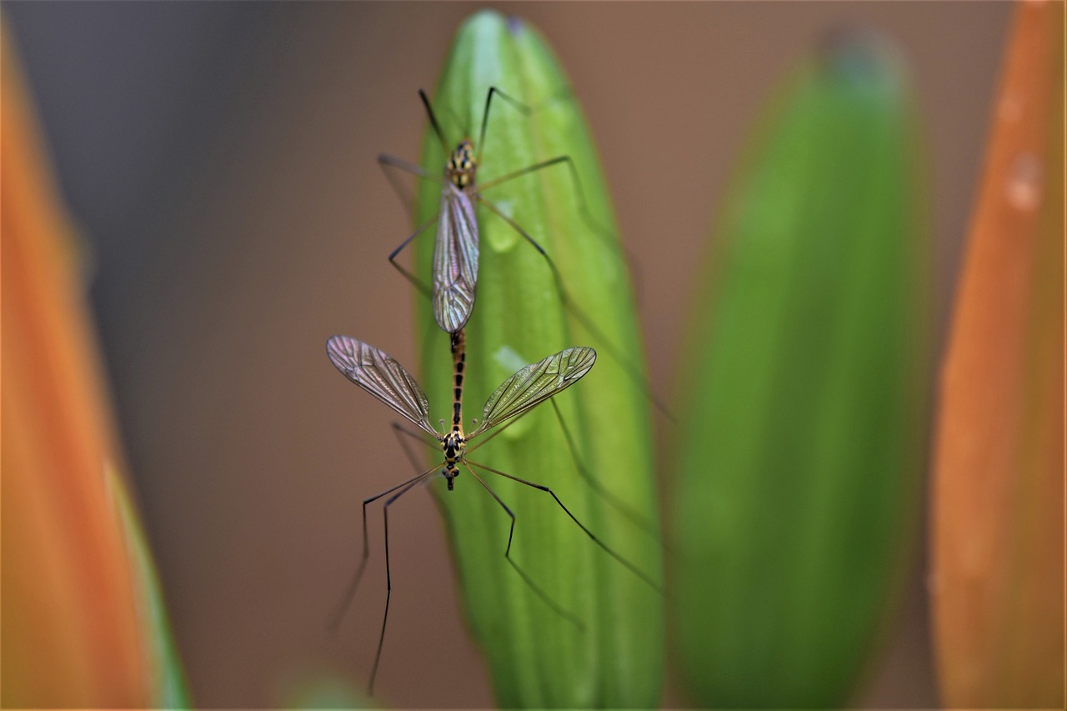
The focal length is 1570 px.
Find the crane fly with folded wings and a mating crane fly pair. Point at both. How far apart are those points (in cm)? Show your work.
Crane fly with folded wings: pixel (465, 219), depth: about 12.6 cm
Mating crane fly pair: pixel (454, 318), depth: about 11.9 cm
Offset across the image: about 0.8 cm
Depth offset = 12.6 - 11.9 = 0.7 cm
Distance = sqrt(offset across the image^2 + depth offset^2) = sqrt(0.8^2 + 0.7^2) = 1.1 cm
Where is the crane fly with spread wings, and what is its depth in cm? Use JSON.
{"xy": [454, 439], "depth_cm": 12.1}
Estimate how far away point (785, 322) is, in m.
0.115
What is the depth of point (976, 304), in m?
0.111
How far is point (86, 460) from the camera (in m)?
0.113
